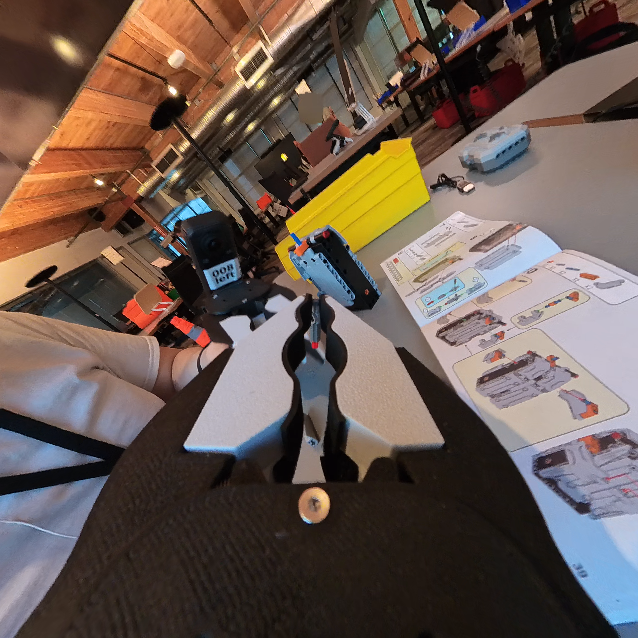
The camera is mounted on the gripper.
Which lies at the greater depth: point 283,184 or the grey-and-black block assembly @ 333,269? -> point 283,184
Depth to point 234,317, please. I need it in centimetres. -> 26.0 centimetres
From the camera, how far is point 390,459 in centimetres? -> 6.1 centimetres
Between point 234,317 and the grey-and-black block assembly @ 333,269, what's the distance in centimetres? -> 12.4 centimetres
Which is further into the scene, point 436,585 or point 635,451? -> point 635,451
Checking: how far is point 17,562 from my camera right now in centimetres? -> 21.0 centimetres
